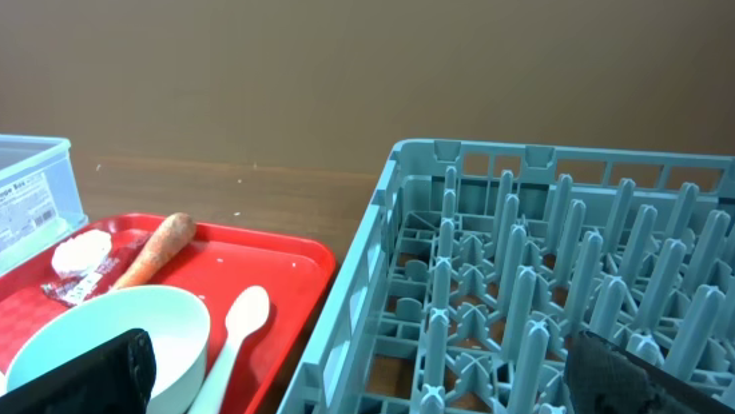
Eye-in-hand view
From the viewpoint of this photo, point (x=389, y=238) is 0.40 m away.
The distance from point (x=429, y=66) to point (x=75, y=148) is 0.63 m.
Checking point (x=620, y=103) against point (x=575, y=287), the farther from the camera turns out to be point (x=620, y=103).
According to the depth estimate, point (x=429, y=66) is 0.55 m from the camera.
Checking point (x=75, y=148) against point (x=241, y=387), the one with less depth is point (x=241, y=387).
